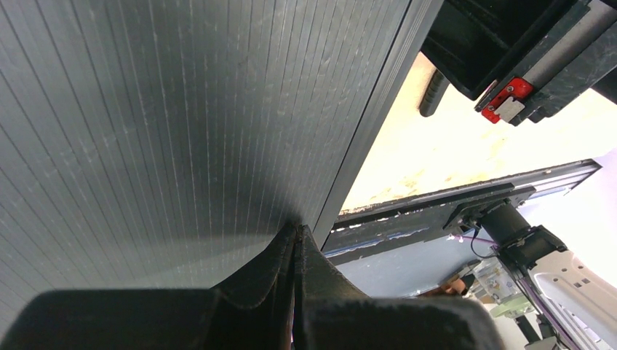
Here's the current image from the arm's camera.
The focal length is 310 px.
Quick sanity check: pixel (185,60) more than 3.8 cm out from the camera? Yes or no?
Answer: Yes.
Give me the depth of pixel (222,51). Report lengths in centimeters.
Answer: Roughly 7 cm.
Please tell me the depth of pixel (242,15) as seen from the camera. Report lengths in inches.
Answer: About 3 in from the camera.
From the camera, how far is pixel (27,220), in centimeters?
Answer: 9 cm or so.
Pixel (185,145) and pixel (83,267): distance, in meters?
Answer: It's about 0.07 m.
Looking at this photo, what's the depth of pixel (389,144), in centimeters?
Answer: Roughly 31 cm from the viewpoint.
